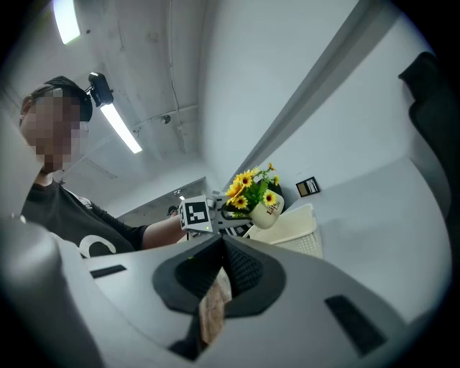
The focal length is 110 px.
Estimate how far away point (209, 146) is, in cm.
226.4
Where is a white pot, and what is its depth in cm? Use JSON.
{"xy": [264, 216], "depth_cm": 28.6}
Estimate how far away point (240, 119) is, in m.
1.090
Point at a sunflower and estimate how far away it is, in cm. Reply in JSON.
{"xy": [269, 197], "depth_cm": 29.9}
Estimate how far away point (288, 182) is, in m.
1.080
